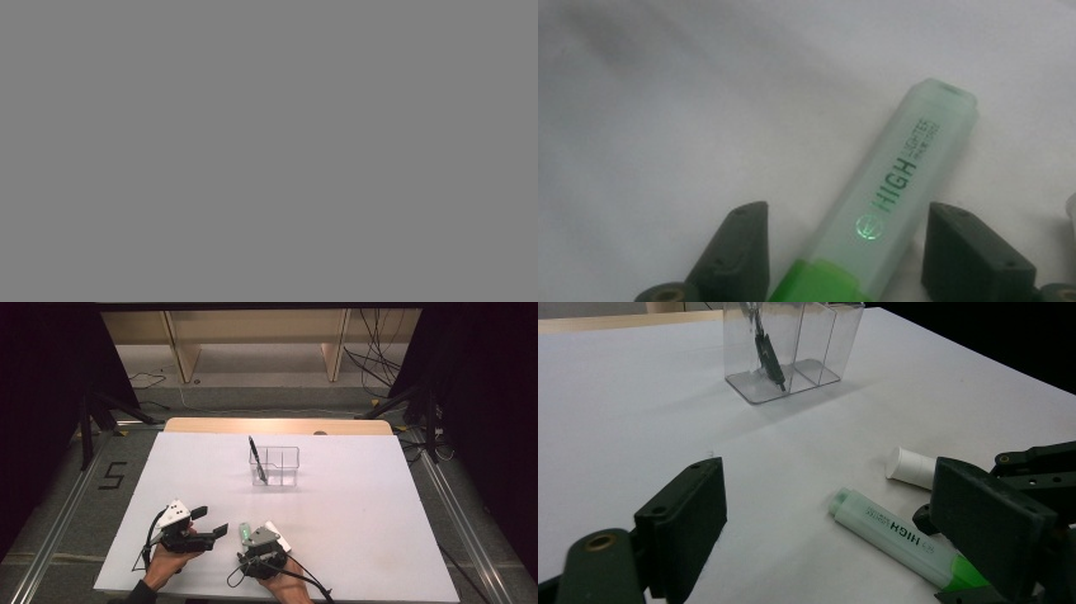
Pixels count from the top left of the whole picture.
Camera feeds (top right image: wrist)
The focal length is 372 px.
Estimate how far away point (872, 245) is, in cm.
9.7
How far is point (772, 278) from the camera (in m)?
0.106
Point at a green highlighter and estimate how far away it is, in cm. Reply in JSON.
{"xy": [861, 257], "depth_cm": 9.5}
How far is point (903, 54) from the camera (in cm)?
15.3
